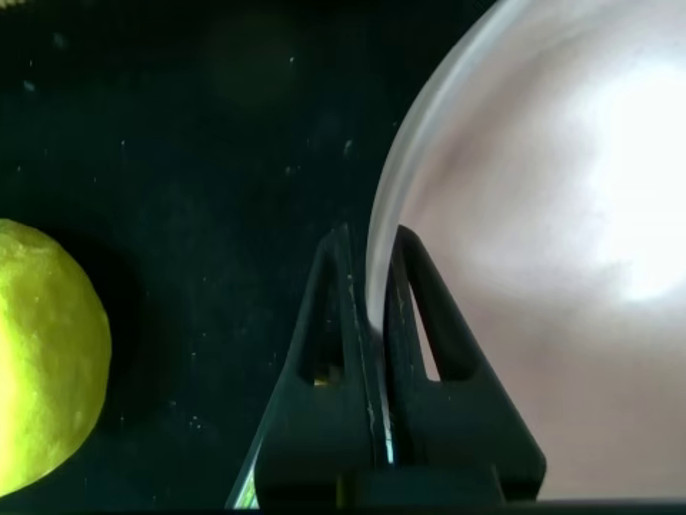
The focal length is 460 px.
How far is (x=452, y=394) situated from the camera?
7.5cm

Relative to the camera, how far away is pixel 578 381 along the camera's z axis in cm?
14.0

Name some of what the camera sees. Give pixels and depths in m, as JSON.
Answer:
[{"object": "pink bowl", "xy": [593, 245], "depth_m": 0.137}]

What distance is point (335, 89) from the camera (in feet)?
0.476

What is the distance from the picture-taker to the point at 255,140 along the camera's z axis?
147 millimetres

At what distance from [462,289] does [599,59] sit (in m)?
0.067

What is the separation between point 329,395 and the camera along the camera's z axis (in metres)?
0.074

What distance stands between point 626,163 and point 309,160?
0.092 metres

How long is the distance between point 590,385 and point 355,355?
0.096 m

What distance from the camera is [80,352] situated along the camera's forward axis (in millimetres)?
128

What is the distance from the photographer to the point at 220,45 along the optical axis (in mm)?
139

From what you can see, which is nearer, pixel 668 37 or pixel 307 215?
pixel 668 37

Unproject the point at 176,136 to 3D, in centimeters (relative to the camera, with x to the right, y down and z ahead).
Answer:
(-5.3, -3.8, 14.4)

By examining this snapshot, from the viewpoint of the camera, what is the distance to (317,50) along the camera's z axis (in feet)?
0.464

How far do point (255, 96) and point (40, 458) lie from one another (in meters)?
0.120

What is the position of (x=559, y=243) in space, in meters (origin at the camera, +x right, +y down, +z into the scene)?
(0.063, -0.004, 0.136)

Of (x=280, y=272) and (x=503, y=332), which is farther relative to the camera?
(x=280, y=272)

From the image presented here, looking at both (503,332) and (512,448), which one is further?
(503,332)
